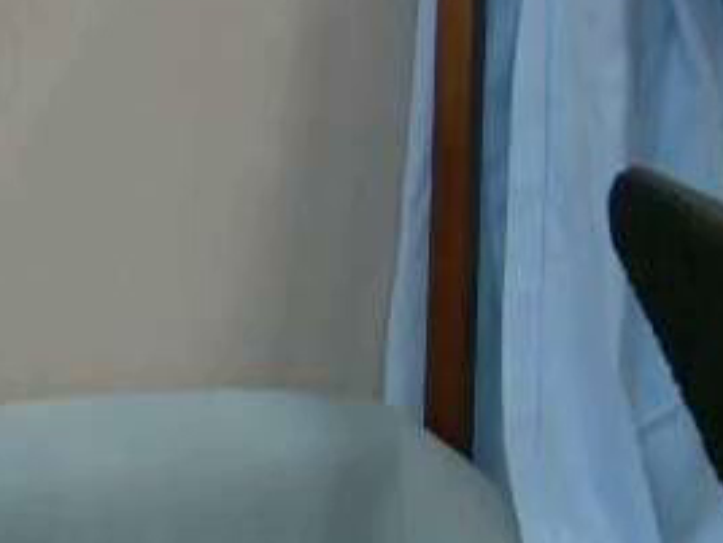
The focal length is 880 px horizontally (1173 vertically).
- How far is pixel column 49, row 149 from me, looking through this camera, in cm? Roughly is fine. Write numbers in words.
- Sixty-one centimetres
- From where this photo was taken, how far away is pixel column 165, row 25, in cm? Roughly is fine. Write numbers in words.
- Sixty-nine centimetres
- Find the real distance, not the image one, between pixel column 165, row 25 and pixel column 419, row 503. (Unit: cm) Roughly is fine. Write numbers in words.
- Thirty-six centimetres
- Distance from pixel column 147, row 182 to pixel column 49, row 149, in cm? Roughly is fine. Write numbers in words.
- Nine centimetres
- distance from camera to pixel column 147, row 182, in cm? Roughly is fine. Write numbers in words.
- Sixty-eight centimetres
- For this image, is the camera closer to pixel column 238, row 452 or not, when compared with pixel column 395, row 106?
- Yes
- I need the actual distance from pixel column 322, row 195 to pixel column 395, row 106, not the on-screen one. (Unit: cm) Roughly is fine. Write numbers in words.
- Thirteen centimetres
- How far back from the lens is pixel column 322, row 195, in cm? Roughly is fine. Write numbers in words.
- Eighty-five centimetres
